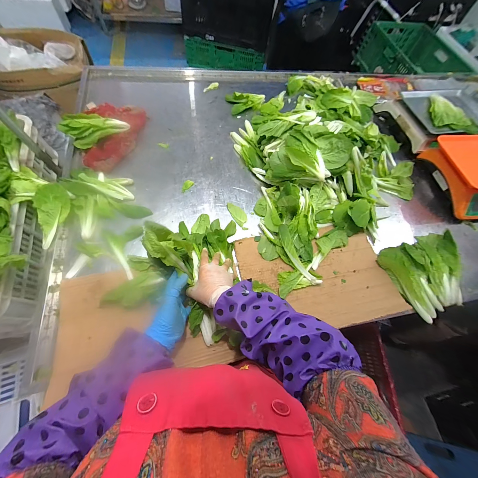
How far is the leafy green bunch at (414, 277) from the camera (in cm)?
59.4
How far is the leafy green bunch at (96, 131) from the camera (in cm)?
65.9
